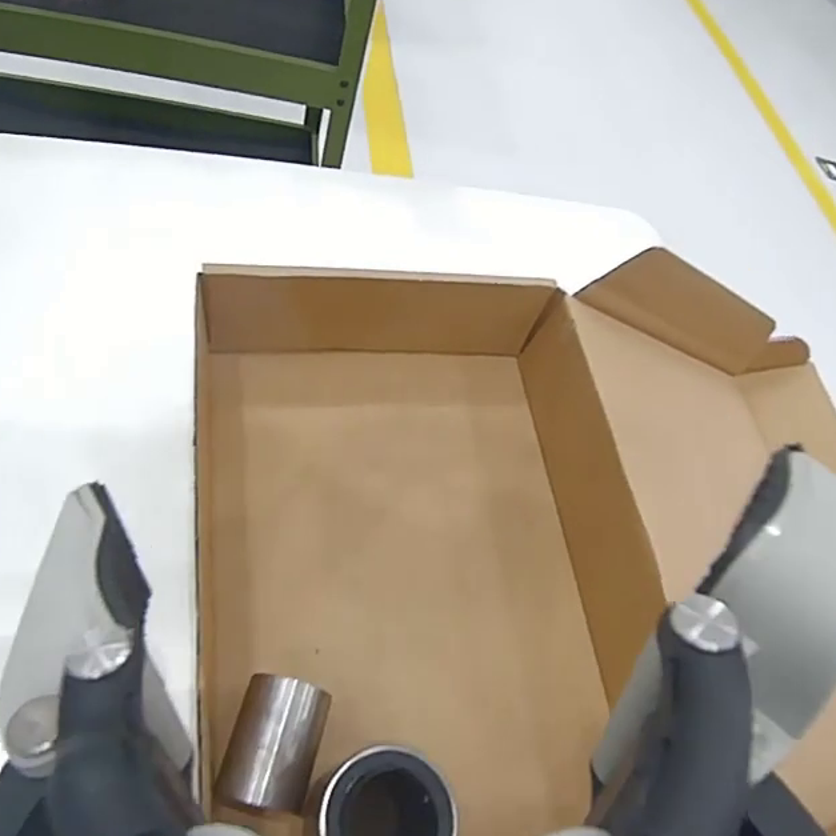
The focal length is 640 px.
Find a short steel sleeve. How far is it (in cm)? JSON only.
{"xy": [276, 740], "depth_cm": 25.8}
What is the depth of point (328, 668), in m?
0.311
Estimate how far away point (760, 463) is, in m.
0.440
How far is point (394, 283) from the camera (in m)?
0.352
